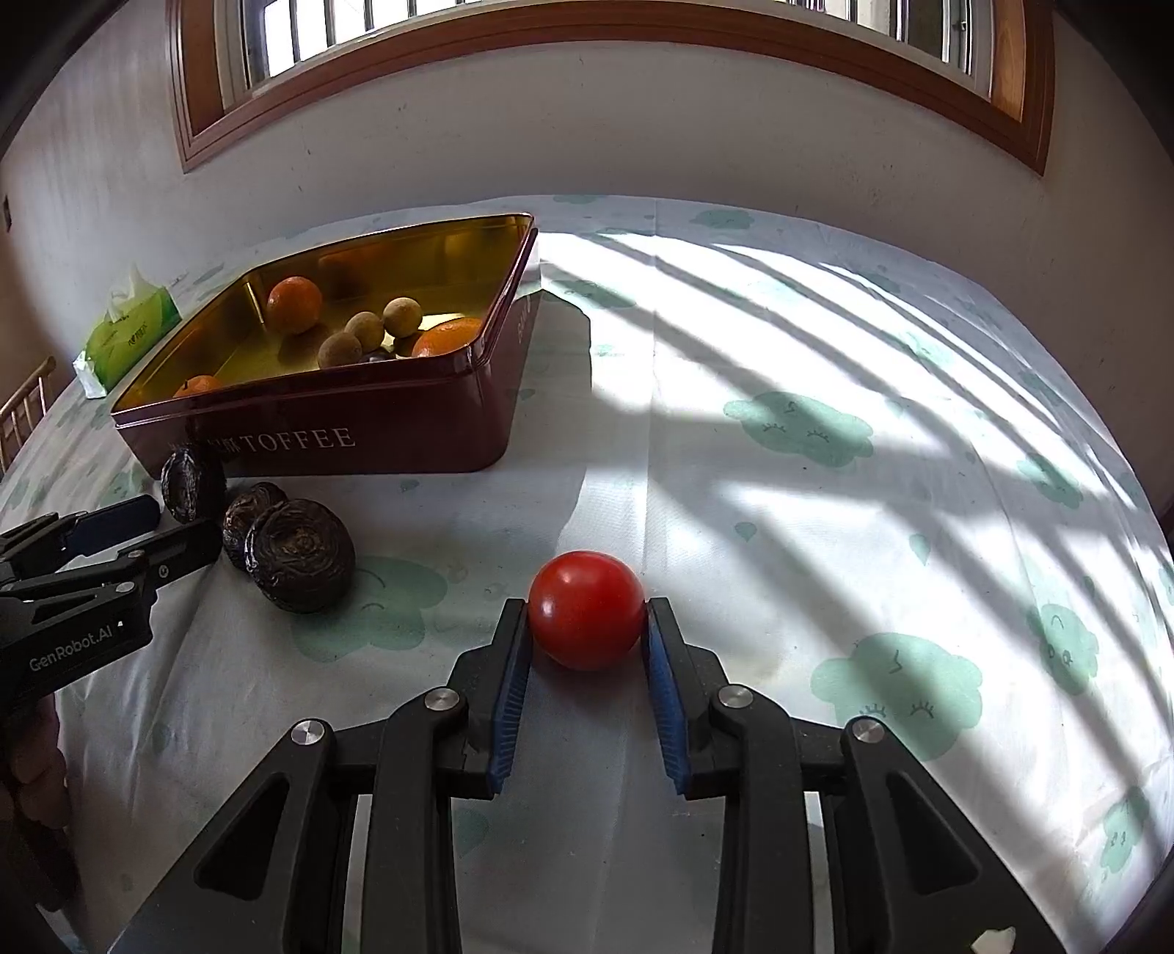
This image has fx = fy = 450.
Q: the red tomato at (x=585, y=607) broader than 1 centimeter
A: Yes.
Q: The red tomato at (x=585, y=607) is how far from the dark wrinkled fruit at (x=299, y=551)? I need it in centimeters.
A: Around 9.1 centimeters.
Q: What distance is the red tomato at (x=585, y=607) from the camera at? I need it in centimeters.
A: Around 10.3 centimeters.
